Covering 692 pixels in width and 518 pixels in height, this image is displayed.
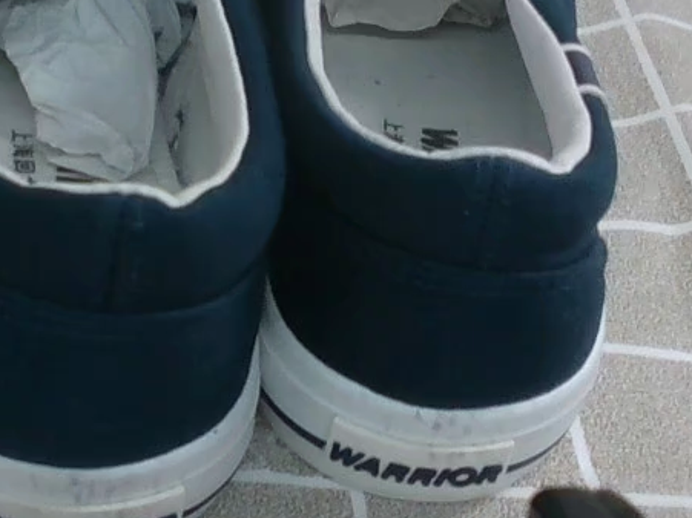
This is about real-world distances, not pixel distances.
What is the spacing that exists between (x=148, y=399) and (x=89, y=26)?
4.35 inches

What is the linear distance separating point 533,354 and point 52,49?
126 mm

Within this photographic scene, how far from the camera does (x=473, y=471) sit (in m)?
0.268

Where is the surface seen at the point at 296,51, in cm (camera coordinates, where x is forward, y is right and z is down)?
(26.3, -0.9, -3.9)

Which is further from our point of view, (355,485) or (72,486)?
(355,485)

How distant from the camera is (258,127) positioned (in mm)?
240

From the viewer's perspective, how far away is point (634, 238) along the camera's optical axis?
0.346 m

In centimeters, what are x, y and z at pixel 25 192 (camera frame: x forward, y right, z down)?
(20.1, -4.7, -1.0)

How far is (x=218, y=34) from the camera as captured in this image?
10.48 inches

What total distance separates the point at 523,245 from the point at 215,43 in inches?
2.93

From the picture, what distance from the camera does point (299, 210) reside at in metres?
0.247

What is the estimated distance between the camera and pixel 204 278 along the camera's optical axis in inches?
8.49

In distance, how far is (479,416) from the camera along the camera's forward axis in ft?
0.839

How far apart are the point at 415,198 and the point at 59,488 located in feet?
0.250

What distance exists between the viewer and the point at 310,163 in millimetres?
243

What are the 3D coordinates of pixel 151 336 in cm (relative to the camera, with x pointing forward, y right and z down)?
(21.6, -3.0, 1.2)

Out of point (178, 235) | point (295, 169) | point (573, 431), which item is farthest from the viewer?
point (573, 431)

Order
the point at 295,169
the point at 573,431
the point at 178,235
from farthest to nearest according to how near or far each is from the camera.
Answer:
1. the point at 573,431
2. the point at 295,169
3. the point at 178,235

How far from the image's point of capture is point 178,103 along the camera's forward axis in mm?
292

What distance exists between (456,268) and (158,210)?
0.181 ft

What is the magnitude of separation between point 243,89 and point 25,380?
0.069 meters

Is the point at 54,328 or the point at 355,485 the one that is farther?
the point at 355,485
